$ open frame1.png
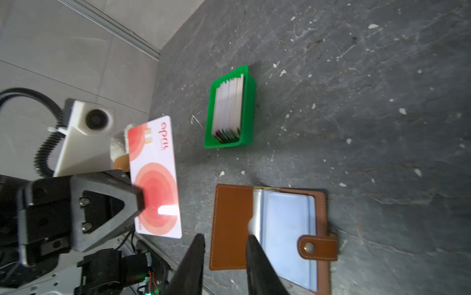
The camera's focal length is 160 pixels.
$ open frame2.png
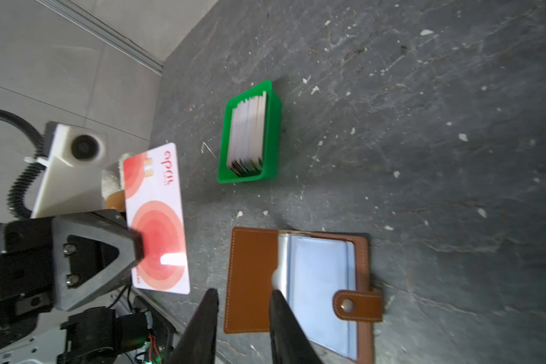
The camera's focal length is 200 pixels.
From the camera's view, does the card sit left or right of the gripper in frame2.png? left
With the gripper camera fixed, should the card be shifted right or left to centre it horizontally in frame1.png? right
